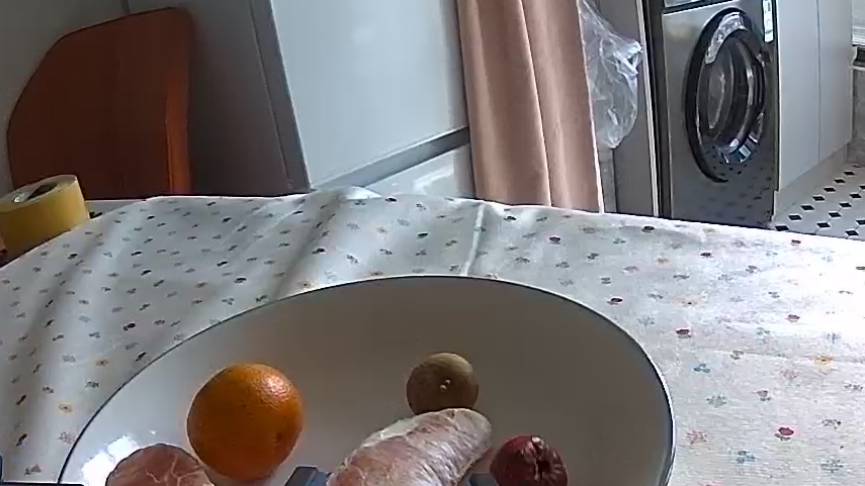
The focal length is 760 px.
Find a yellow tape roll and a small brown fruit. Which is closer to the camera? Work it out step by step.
Yellow tape roll: pixel (51, 206), depth ≈ 57.1 cm
Small brown fruit: pixel (444, 380), depth ≈ 28.0 cm
Compare the depths: 28.0 < 57.1
Answer: small brown fruit
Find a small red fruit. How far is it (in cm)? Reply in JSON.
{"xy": [528, 467], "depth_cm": 22.3}
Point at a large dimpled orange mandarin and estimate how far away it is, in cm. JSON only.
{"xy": [247, 416], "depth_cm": 26.3}
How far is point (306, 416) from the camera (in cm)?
30.3
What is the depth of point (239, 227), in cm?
54.6
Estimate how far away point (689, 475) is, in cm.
24.7
